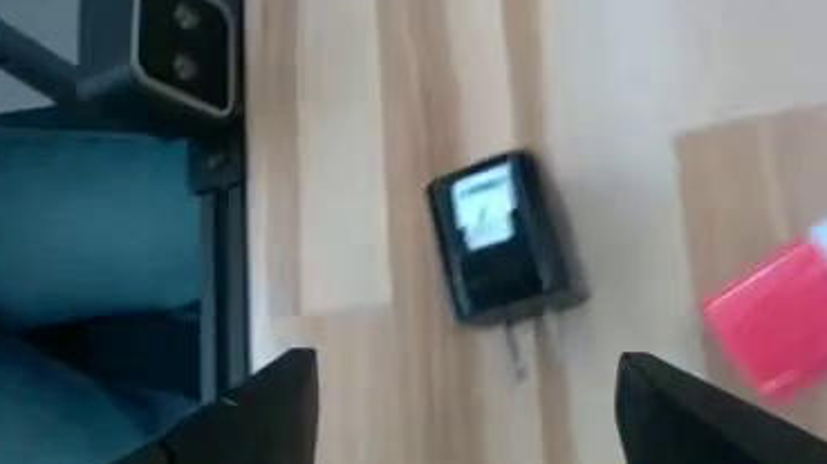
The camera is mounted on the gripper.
### If someone accidentally deleted half the image and the red plug adapter survived, which half went, left or right?
left

### When listing objects in order starting from the image's right edge, does the red plug adapter come after or before the gripper?
before

